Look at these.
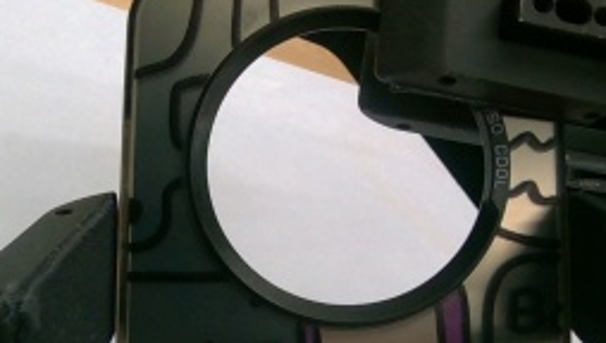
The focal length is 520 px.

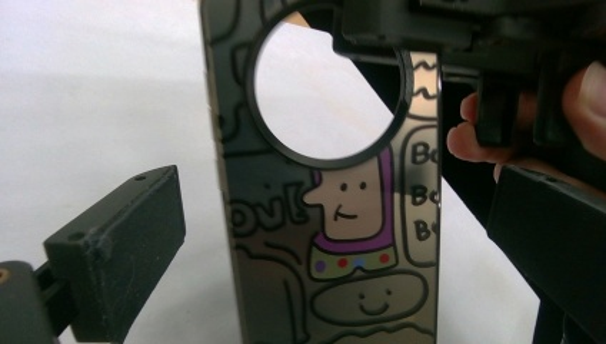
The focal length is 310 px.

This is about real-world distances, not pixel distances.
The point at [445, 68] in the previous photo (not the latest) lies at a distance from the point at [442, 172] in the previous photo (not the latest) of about 43.9 cm.
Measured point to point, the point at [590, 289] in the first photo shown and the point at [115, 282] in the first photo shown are 8.1 cm apart.
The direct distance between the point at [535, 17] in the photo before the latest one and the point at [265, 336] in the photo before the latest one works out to 6.8 cm.
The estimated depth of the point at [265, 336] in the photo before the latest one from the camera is 8.7 cm.
